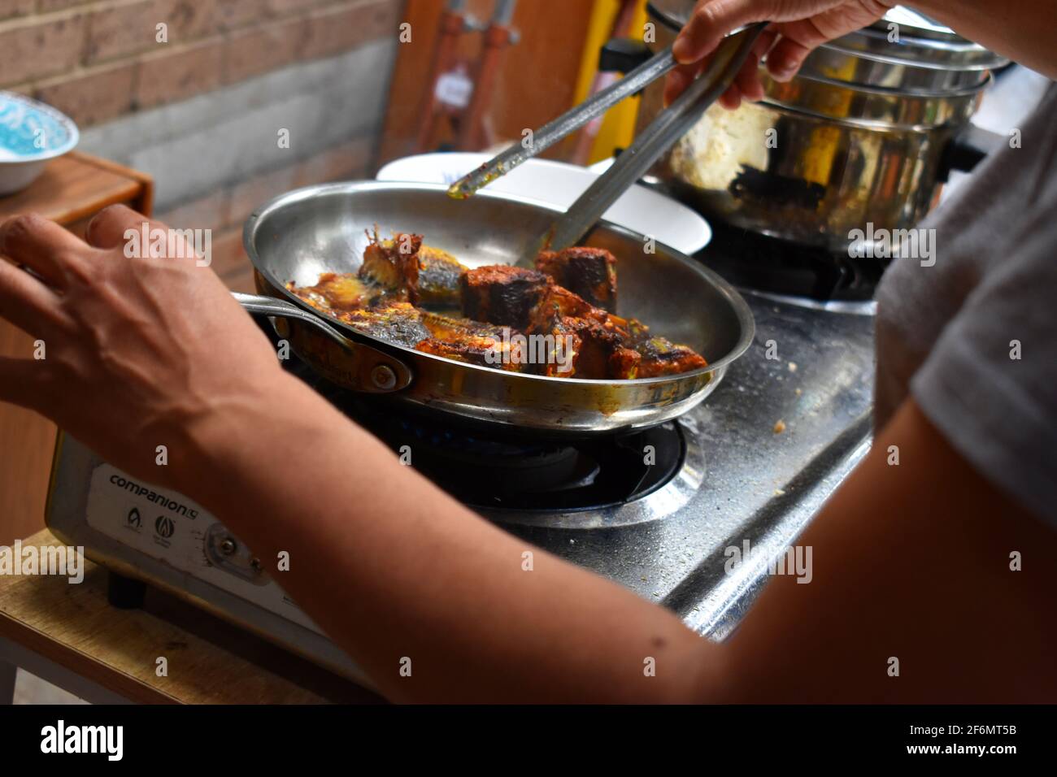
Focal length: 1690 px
what is distance between the portable gas stove at (x=549, y=483) and the fried fish piece at (x=472, y=343)
Tell me briefly.
=> Looks like 8.2 cm.
distance from camera to the fried fish piece at (x=472, y=343)? Tell me briefly.
=> It's about 83.9 cm away.
Tell me if the stove burner at (x=514, y=456) is beyond 200 cm from the camera. (yes/no)
=> no
Determine the additional camera distance of the portable gas stove at (x=549, y=483) over pixel (x=642, y=651). Tell me briefly.
=> 22.1 cm more distance.
